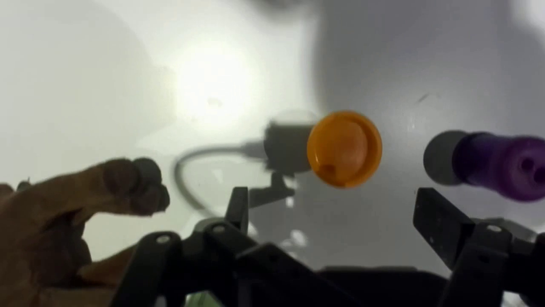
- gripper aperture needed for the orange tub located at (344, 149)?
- 5.0 centimeters
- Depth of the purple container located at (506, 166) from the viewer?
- 21.4 centimeters
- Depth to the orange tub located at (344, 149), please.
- 21.1 centimeters
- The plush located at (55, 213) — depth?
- 22.1 centimeters
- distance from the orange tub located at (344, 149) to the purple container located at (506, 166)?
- 11.2 centimeters
